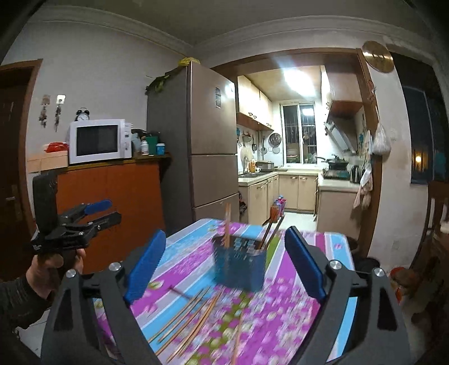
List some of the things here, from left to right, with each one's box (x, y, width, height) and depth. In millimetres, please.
1. white microwave: [69, 119, 63, 45]; 714 mm
2. gray refrigerator: [147, 62, 92, 173]; 1054 mm
3. blue plastic basket: [213, 236, 54, 56]; 386 mm
4. silver toaster: [256, 161, 18, 11]; 3143 mm
5. range hood: [325, 118, 32, 37]; 1770 mm
6. electric kettle: [350, 165, 11, 18]; 1545 mm

